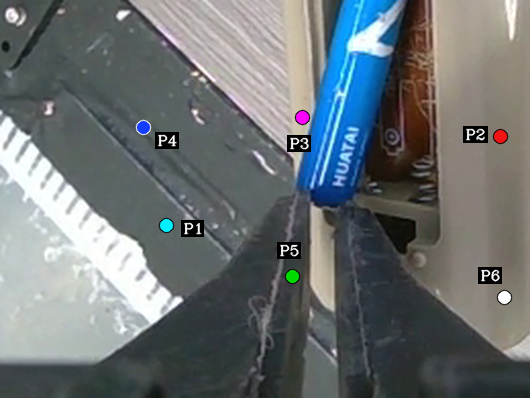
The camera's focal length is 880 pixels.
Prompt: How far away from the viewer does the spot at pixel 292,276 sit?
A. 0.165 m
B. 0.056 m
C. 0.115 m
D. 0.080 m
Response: C.

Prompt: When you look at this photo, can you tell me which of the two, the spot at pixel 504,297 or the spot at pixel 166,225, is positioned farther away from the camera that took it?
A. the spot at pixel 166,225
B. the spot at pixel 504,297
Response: A.

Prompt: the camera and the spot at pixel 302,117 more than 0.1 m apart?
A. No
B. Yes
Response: B.

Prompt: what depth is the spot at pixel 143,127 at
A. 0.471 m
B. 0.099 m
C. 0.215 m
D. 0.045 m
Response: A.

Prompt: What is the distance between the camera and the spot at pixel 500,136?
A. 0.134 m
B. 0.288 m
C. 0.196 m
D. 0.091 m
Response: A.

